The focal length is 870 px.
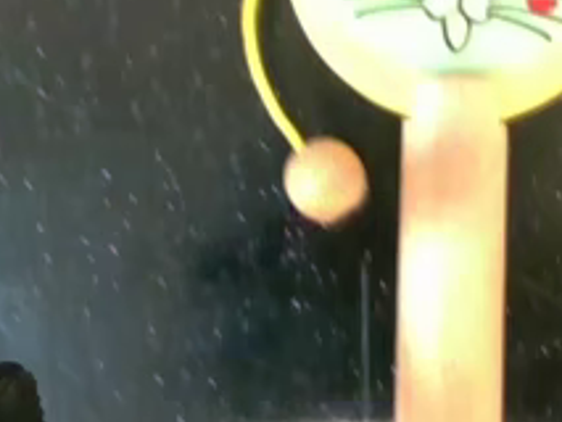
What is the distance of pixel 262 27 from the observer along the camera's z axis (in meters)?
0.133

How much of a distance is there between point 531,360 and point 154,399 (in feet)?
0.192

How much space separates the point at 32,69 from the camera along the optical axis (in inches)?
5.53

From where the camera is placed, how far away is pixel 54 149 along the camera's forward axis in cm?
14.1

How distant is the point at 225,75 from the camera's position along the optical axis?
0.135 metres

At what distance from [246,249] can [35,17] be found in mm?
48

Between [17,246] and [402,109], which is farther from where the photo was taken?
[17,246]

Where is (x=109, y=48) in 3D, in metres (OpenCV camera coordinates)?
(-0.025, -0.025, 0.138)

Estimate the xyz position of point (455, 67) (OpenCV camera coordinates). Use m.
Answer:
(0.024, -0.020, 0.118)

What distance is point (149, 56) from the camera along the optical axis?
137 millimetres

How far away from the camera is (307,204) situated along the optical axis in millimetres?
127

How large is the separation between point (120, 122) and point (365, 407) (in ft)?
0.189

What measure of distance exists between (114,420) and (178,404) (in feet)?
0.033

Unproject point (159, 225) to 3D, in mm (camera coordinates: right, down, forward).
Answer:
(-18, 2, 140)

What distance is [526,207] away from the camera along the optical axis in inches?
5.07

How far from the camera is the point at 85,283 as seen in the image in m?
0.142

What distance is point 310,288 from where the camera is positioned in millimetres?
136

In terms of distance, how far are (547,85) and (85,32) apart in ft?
0.232
